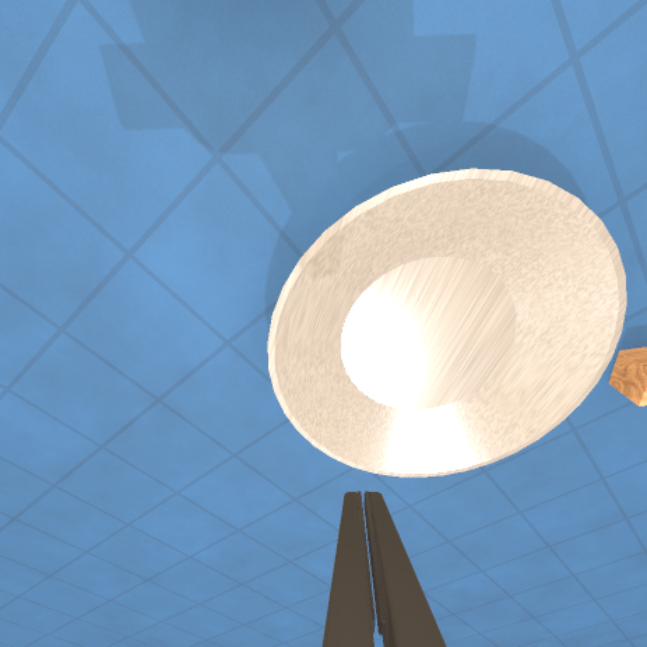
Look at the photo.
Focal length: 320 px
From the camera's point of view, how much farther is pixel <387, 333> than pixel <203, 7>? No need to be exact. -> About 0.05 meters
In this picture, how far from the camera is the plate at <447, 323>? No need to be exact. -> About 0.16 meters
So is pixel <137, 289> further from the camera than 0.31 meters, would you say? True or false? -> False
What is the true 3D distance from the plate at <447, 323> to pixel <432, 379>? No need to be exact. -> About 0.03 meters
